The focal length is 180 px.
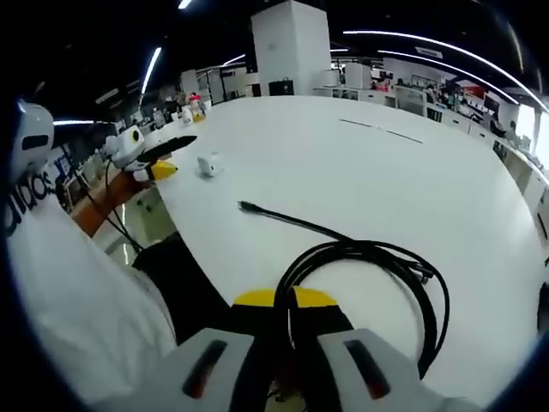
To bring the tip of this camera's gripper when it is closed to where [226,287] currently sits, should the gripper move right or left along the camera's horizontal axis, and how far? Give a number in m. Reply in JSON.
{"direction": "left", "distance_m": 0.066}

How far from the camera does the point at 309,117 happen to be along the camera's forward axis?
0.609 metres

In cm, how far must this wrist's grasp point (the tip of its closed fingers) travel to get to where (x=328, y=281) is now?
3.6

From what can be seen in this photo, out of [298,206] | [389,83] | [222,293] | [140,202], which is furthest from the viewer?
[389,83]

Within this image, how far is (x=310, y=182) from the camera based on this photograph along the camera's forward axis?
269mm

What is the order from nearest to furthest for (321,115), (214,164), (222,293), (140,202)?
(222,293), (214,164), (321,115), (140,202)

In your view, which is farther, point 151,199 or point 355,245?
point 151,199

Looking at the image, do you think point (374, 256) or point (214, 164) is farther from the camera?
point (214, 164)

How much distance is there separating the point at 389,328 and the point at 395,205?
160mm

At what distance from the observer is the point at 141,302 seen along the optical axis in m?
0.194

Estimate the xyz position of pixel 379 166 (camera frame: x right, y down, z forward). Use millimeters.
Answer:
(173, -79, 292)

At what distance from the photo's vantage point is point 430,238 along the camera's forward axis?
0.531ft

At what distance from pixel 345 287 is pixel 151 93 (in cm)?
715.5

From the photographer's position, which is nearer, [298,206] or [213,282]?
[213,282]

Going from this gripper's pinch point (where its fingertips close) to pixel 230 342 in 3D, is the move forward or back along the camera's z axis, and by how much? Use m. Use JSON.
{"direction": "back", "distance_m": 0.076}

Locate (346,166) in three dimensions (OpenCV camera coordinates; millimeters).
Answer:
(109, -76, 298)

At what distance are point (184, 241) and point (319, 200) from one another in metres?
0.183

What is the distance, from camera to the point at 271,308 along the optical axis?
84mm

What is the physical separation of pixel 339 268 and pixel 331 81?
9.921 ft

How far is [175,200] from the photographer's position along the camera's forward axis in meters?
0.276

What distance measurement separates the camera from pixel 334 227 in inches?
7.75

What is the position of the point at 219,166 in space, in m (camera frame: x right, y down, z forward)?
(-0.123, -0.082, 0.320)

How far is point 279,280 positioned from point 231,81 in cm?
728.1

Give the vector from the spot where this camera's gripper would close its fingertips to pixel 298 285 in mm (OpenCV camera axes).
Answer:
(0, 9, 17)

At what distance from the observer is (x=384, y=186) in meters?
0.244

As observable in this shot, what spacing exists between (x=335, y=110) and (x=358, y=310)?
0.803 metres

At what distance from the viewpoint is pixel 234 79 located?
5.240 m
